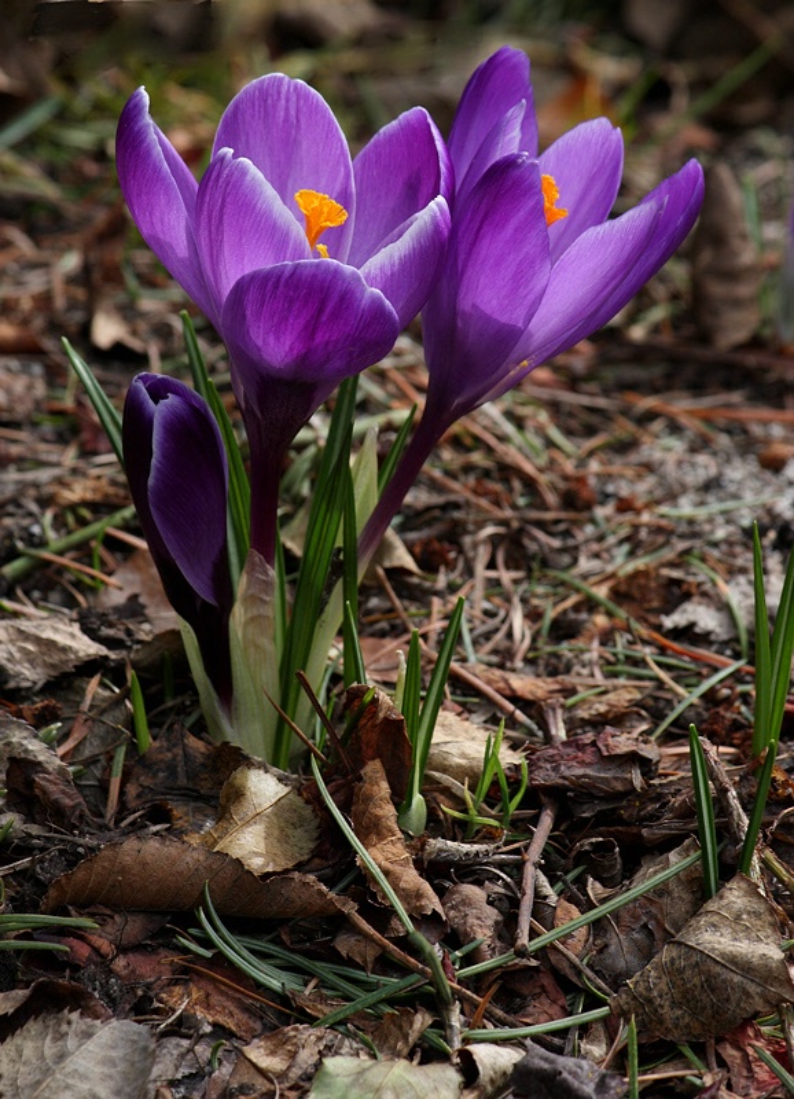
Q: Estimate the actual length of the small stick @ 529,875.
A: 2.9 cm
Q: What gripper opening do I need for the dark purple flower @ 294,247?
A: 4.9 cm
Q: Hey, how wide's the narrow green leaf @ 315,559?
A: 0.5 cm
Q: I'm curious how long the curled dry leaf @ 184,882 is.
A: 5.2 cm
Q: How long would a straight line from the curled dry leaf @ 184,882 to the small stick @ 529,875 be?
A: 6.4 cm
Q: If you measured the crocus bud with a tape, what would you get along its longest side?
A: 6.1 cm
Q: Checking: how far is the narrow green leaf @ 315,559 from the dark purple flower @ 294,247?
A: 6.8 cm
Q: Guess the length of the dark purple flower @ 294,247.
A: 8.2 cm
